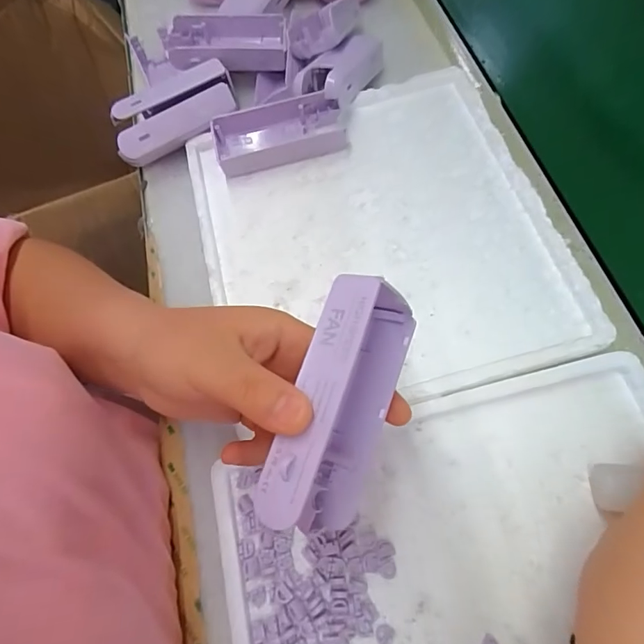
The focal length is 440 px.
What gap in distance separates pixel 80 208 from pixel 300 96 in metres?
0.337

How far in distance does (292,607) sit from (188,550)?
7.8cm

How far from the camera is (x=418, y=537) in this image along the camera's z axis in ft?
0.831

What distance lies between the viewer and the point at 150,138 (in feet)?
1.225

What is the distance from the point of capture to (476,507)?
255mm

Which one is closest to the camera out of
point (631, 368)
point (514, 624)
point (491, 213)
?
point (514, 624)

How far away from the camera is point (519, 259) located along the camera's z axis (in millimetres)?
317

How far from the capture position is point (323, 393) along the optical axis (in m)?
0.173

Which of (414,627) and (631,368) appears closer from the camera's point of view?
(414,627)

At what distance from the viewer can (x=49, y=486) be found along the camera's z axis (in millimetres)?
182

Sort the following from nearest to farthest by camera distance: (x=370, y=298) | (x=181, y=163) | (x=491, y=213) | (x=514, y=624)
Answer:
(x=370, y=298) → (x=514, y=624) → (x=491, y=213) → (x=181, y=163)

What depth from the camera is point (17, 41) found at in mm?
733

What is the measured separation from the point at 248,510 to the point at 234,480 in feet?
0.067

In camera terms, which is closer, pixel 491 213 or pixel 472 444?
pixel 472 444

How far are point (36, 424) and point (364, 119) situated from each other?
13.43 inches

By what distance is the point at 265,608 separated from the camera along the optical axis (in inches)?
9.68

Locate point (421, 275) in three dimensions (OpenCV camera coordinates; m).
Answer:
(0.073, -0.034, 0.323)

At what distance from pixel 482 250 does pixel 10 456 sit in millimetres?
302

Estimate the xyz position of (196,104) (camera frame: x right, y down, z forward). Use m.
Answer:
(-0.107, -0.185, 0.375)

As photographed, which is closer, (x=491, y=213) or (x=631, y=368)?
(x=631, y=368)

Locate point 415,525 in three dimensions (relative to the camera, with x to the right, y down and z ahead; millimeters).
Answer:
(54, 118, 256)

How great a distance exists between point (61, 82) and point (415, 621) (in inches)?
37.31

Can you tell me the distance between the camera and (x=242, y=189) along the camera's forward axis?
0.372 metres
